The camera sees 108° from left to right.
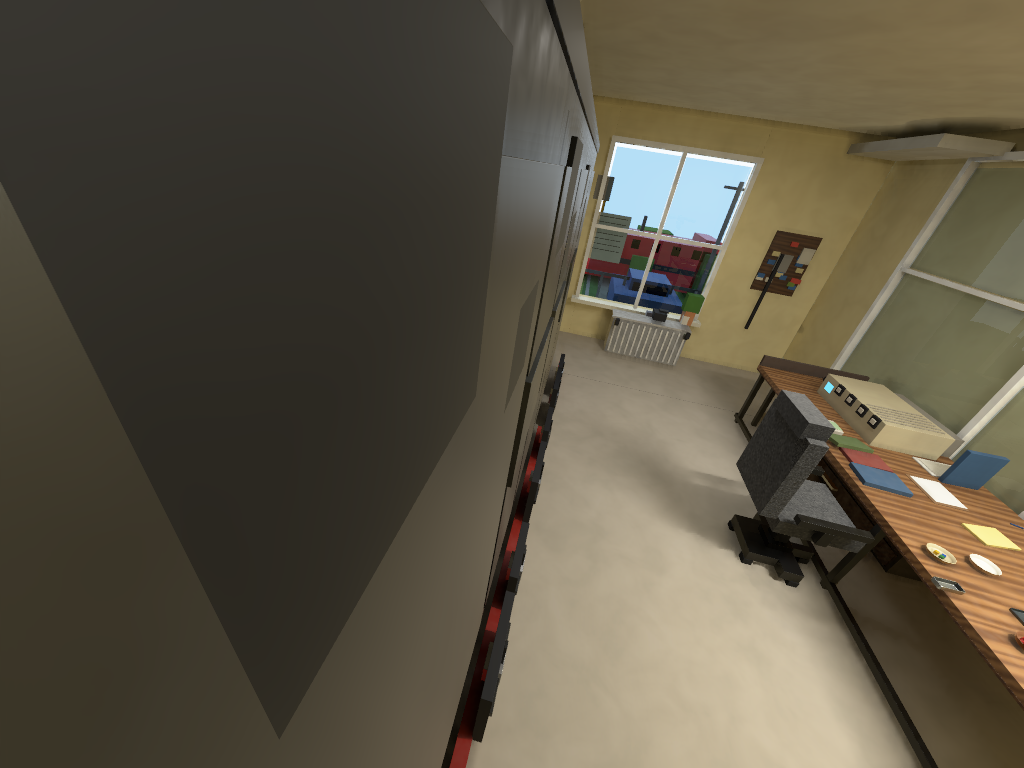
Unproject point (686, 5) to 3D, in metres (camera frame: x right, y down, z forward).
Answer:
(0.934, -2.026, 2.003)

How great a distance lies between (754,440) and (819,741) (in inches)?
66.18

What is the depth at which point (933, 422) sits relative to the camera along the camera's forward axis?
3.247 meters

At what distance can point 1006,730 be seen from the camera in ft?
7.006

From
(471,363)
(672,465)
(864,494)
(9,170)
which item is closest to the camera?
(9,170)

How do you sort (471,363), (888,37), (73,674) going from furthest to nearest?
(888,37)
(471,363)
(73,674)

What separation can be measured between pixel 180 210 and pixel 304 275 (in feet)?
0.153

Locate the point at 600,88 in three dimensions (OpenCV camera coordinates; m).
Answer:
(1.022, -3.412, 4.320)

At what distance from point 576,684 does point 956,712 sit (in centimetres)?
226.0

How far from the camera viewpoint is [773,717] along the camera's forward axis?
6.665 ft

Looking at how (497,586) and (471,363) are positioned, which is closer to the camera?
(471,363)

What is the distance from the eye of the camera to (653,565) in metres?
2.731

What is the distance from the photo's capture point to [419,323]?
0.254 metres

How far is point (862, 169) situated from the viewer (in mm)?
4551

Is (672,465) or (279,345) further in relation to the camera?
(672,465)

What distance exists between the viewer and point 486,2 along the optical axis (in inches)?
11.47

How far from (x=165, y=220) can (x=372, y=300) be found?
100 mm

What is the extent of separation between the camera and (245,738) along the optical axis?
0.167 m

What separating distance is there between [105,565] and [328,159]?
13.9 cm

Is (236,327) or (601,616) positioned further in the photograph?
(601,616)

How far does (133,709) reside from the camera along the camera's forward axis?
0.360 ft

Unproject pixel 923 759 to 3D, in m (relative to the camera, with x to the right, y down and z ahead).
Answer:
(2.098, 1.915, 1.907)

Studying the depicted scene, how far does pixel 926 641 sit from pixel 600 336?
4.699 metres
